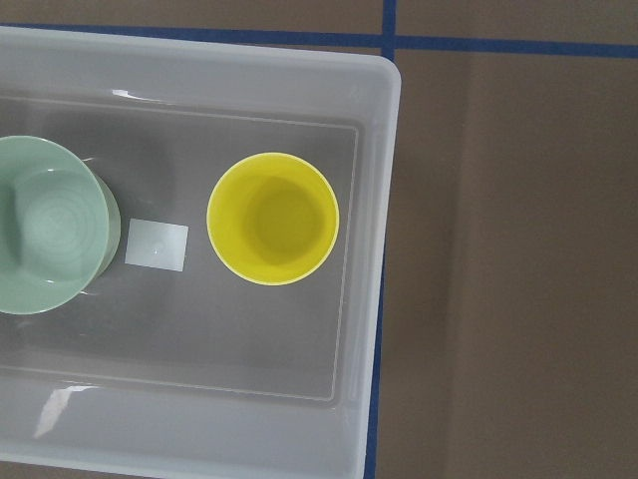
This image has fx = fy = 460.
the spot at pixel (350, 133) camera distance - 35cm
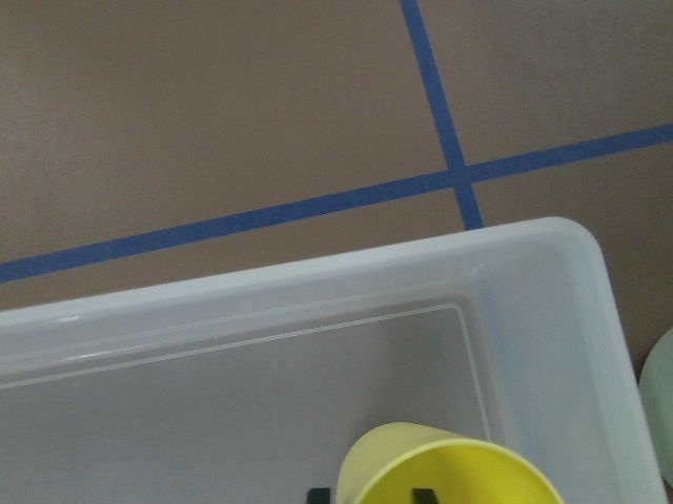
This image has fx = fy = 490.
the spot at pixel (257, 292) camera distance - 17cm
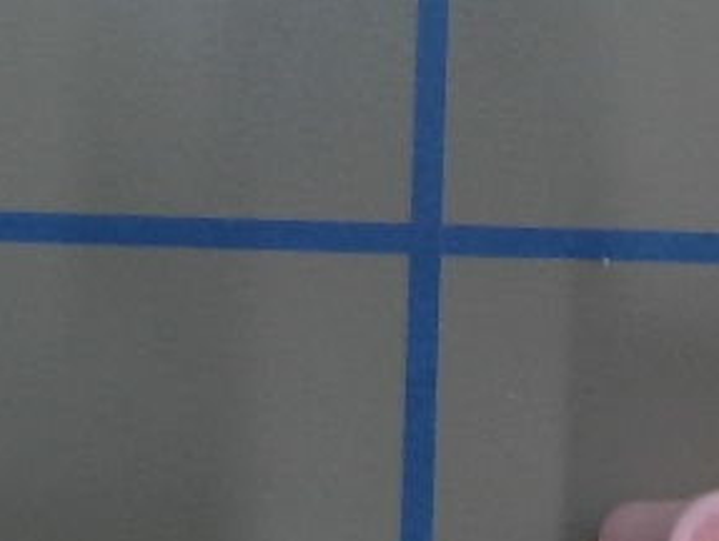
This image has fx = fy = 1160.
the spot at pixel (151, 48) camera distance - 38cm
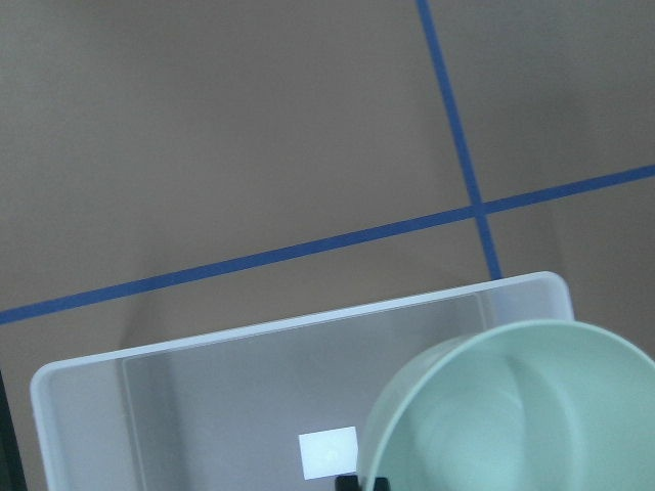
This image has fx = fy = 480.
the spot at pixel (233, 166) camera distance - 36cm
